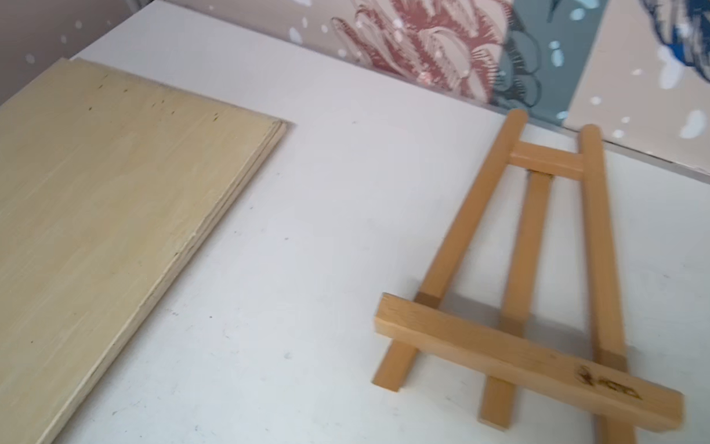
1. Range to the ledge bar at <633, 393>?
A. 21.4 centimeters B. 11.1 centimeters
A. 21.4 centimeters
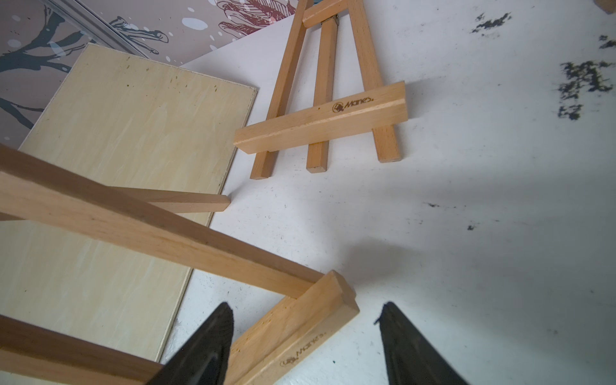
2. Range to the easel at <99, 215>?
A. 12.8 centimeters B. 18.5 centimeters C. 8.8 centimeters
C. 8.8 centimeters
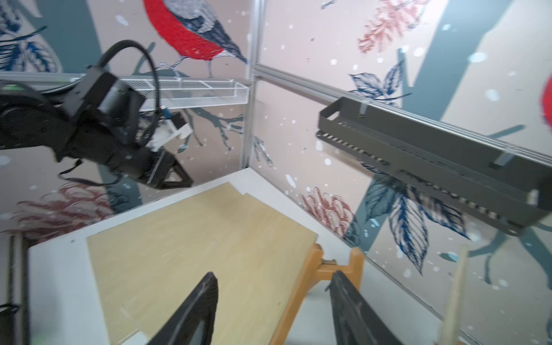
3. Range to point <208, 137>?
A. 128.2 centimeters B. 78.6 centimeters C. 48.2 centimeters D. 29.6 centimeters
B. 78.6 centimeters
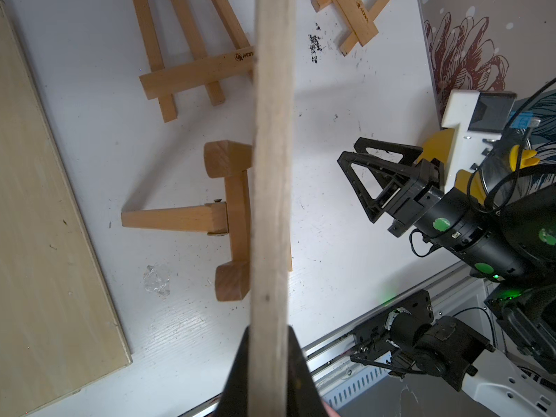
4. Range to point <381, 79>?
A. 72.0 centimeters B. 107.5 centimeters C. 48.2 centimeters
C. 48.2 centimeters
